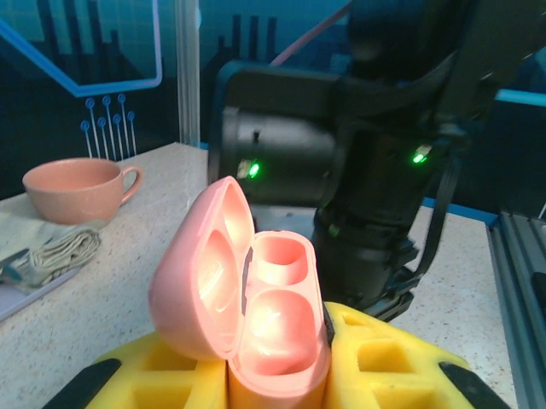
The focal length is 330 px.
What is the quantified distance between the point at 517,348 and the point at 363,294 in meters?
0.262

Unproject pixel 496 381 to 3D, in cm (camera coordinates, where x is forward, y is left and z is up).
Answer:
(30.0, -20.5, -16.2)

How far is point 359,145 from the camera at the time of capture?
0.556ft

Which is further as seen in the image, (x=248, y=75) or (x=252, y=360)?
(x=248, y=75)

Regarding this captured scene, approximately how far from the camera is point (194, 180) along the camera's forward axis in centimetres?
64.8

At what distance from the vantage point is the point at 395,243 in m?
0.188

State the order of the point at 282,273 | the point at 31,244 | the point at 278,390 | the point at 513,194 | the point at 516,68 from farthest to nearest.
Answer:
1. the point at 513,194
2. the point at 31,244
3. the point at 516,68
4. the point at 282,273
5. the point at 278,390

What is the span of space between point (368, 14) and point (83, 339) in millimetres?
343

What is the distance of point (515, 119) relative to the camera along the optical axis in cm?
56.9

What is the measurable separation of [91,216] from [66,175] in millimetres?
98

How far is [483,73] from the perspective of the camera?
0.432 feet

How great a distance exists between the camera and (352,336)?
0.232ft

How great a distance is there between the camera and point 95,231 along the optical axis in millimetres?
382

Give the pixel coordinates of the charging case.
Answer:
(256,315)

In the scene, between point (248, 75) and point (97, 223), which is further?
point (97, 223)

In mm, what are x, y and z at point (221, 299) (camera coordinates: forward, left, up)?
(71, 11, -20)

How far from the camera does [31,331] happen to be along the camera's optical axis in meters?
0.309

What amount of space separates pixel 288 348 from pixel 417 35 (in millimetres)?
127
